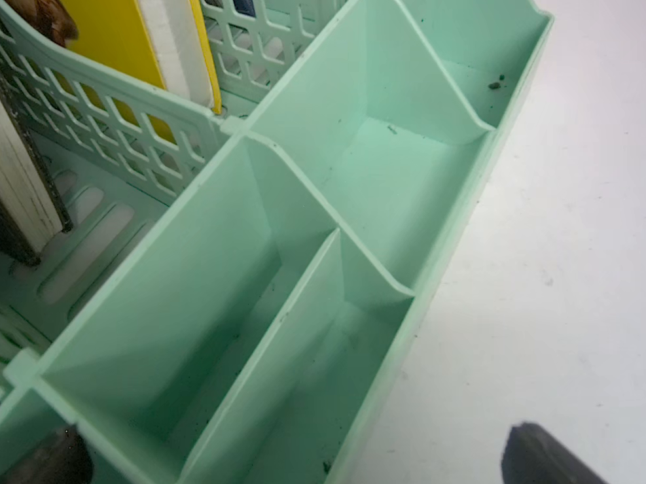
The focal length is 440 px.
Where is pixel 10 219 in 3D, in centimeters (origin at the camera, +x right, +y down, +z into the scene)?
(-13.9, -1.0, 18.7)

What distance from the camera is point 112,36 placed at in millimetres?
190

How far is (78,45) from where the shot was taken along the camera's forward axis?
206 millimetres

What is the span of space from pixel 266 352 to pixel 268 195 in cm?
4.9

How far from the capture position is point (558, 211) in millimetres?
210

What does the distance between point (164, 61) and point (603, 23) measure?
265 millimetres

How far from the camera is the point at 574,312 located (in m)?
0.187

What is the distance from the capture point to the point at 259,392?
0.440 feet

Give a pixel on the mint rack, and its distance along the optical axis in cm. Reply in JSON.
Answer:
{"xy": [444, 33], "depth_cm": 24.6}

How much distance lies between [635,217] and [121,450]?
0.722 feet

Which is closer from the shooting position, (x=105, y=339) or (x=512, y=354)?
(x=105, y=339)

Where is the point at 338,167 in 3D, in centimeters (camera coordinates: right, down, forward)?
(0.6, -3.2, 20.0)

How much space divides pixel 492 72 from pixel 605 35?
0.082 meters

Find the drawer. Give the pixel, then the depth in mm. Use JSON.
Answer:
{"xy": [424, 184], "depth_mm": 194}

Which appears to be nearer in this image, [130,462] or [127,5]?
[130,462]

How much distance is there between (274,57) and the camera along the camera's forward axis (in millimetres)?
219

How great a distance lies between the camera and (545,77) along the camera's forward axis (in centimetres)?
25.4

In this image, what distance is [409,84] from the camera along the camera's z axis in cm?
18.5

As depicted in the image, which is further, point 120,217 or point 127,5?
point 120,217
